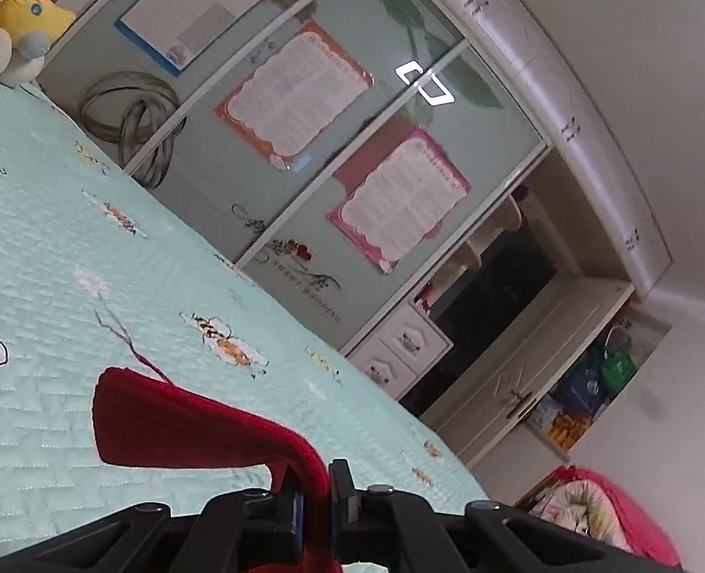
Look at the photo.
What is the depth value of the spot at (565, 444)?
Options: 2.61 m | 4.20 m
2.61 m
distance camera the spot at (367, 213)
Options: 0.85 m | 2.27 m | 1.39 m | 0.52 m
2.27 m
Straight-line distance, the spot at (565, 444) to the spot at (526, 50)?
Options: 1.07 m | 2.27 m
2.27 m
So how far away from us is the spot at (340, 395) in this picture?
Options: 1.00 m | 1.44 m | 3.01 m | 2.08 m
1.00 m
